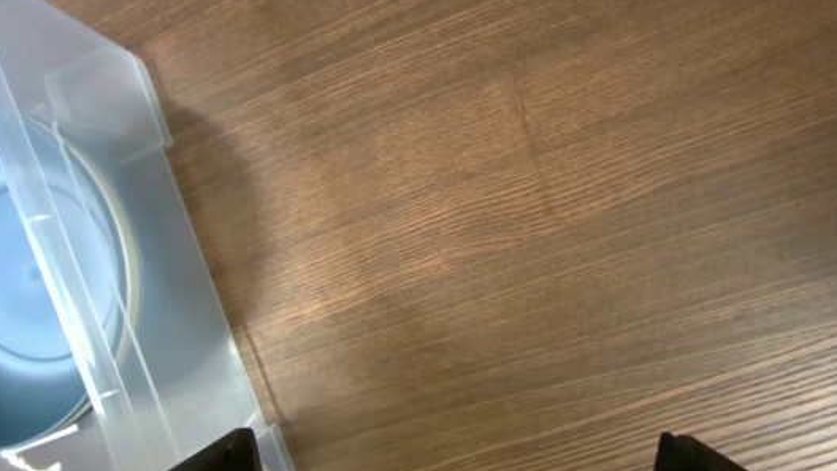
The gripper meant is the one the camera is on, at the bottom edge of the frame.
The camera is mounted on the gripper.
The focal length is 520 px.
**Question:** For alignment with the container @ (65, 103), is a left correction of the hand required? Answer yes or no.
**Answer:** Yes.

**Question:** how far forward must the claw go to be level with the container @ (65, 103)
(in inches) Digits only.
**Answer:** 8.0

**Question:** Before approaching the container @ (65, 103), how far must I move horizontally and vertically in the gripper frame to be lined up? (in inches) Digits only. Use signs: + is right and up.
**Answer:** -8.4, 1.5

